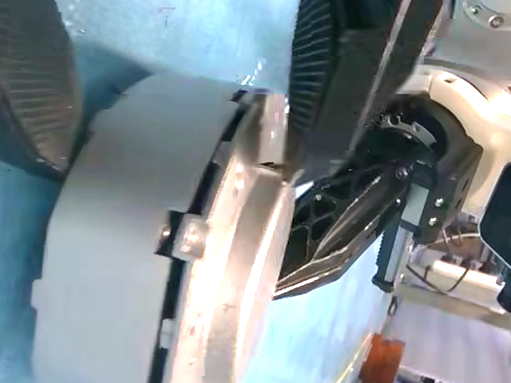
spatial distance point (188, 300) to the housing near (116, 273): 14 millimeters
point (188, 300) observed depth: 82 millimeters
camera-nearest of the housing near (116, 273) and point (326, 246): the housing near (116, 273)
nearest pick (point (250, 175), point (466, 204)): point (250, 175)
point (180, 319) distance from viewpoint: 82 millimeters
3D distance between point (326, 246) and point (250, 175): 54 millimeters
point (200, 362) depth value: 93 millimeters
